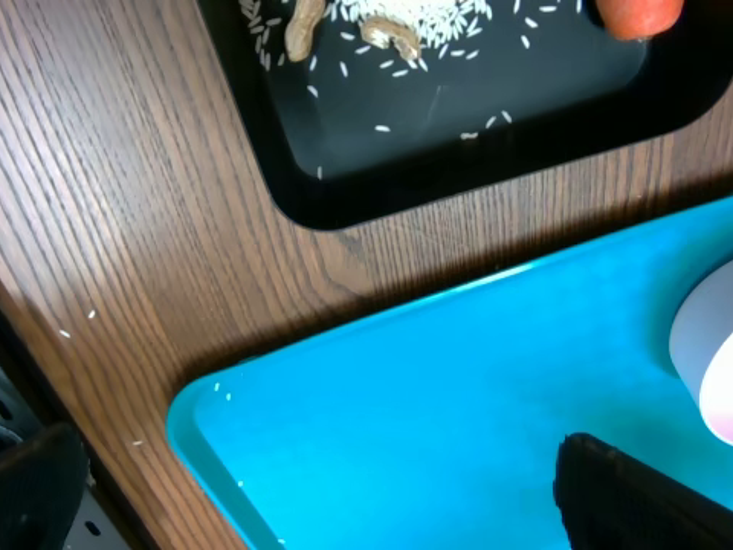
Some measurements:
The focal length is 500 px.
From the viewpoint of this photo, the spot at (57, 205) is 23.6 centimetres away.
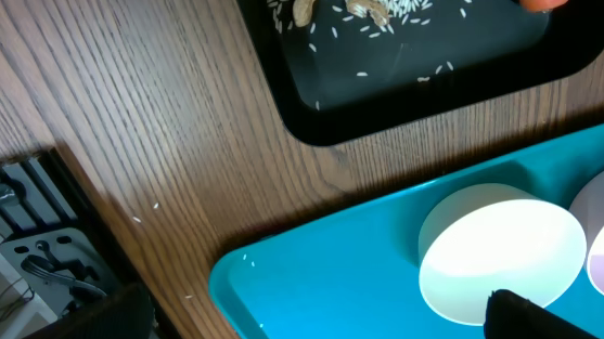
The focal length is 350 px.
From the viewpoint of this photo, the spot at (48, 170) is 25.5 centimetres away.
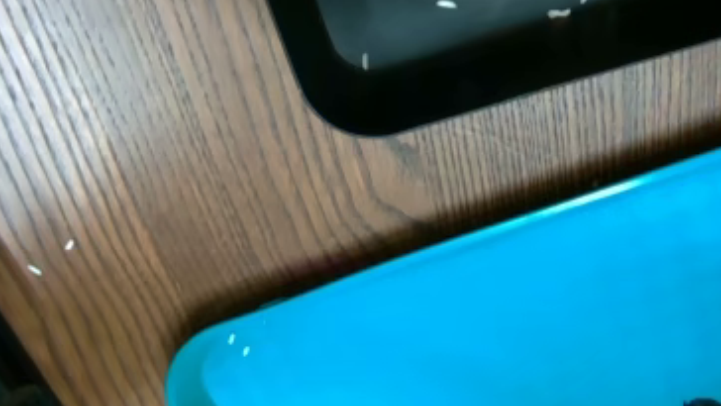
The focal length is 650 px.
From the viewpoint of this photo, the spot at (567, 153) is 26.5 centimetres away.
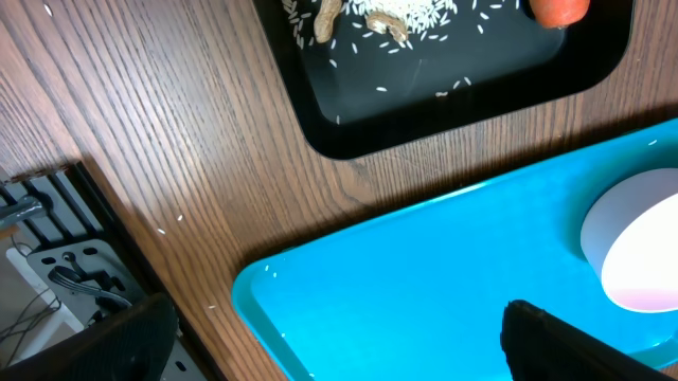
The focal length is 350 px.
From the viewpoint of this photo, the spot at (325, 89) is 23.0 centimetres away.
